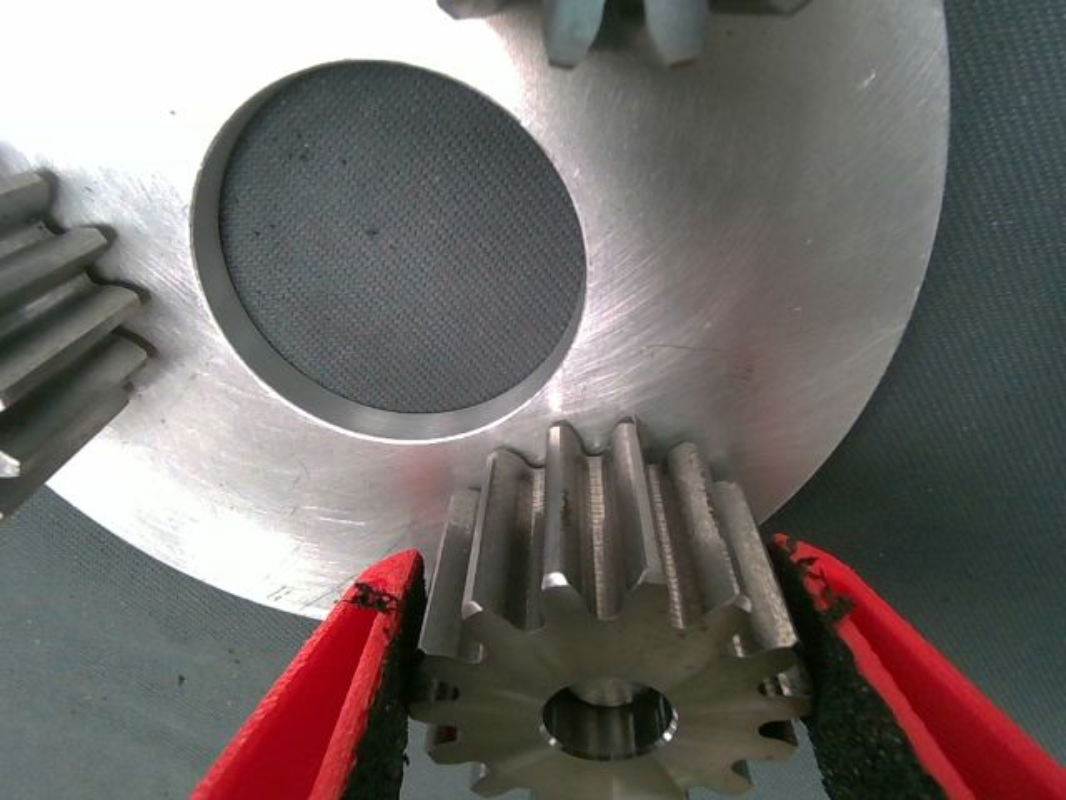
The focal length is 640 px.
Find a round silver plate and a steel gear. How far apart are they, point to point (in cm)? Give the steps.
Round silver plate: pixel (757, 187), depth ≈ 7.4 cm
Steel gear: pixel (608, 637), depth ≈ 7.2 cm
Gap across the image ≈ 5.4 cm
Depth gap = 7.4 - 7.2 = 0.2 cm
Distance = √(gap across the image² + depth gap²) = √(5.4² + 0.2²) = 5.4 cm
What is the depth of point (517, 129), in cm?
7.7
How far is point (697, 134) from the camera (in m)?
0.072
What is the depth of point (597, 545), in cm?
7.7
